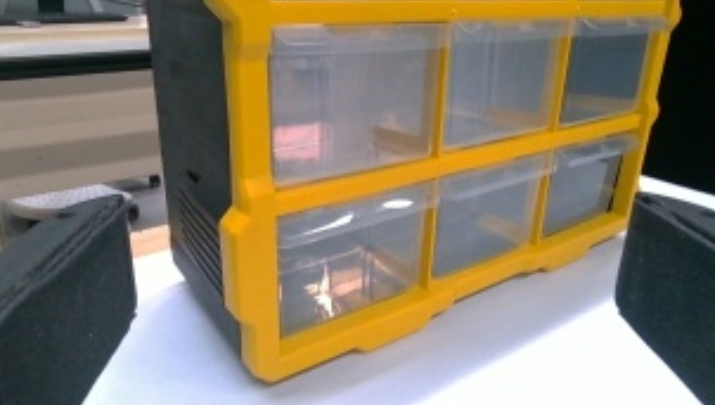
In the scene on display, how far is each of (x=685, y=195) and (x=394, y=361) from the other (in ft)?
1.566

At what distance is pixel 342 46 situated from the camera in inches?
9.77

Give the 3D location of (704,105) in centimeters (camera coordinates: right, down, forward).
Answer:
(73.5, -20.8, 113.9)

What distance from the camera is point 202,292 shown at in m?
0.345

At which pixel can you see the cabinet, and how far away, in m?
[432,112], 0.316 m

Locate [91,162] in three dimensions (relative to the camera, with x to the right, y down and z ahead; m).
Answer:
(-0.717, -0.108, 1.320)

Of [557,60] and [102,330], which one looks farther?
[557,60]

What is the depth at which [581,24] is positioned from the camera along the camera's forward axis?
1.201 ft

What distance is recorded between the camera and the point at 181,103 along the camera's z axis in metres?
0.297

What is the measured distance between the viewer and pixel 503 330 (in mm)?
367

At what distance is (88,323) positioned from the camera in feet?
0.252

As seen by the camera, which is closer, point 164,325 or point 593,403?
point 593,403

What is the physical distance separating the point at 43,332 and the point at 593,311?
0.396m

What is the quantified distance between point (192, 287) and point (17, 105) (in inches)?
43.81

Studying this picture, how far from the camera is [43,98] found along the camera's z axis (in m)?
1.198

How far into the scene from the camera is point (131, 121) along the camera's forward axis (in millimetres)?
1350

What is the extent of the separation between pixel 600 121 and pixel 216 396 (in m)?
0.356

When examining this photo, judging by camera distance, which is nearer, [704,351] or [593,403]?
[704,351]
